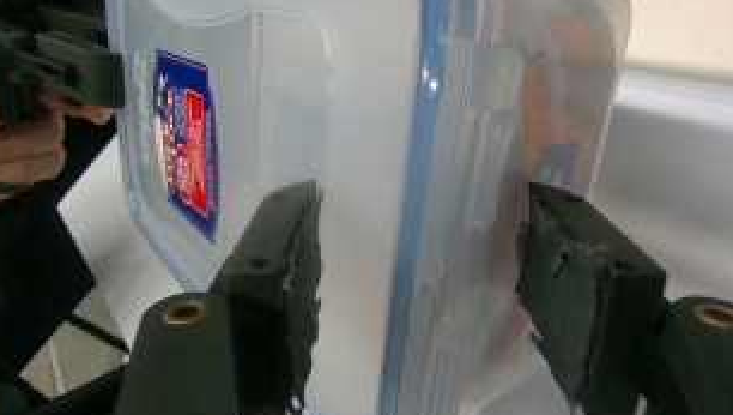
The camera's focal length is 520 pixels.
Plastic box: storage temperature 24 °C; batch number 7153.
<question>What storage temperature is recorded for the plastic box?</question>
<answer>The recorded storage temperature for the plastic box is 24 °C.</answer>
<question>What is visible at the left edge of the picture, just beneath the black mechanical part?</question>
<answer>Part of a person's hand.</answer>
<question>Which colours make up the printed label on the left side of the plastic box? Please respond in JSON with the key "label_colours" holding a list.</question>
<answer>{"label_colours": ["blue", "red", "white"]}</answer>
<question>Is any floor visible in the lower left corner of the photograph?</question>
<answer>Yes, it is.</answer>
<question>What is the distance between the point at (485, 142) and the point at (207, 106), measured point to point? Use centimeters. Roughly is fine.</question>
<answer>12 centimeters.</answer>
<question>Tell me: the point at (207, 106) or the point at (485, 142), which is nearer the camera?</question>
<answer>The point at (485, 142).</answer>
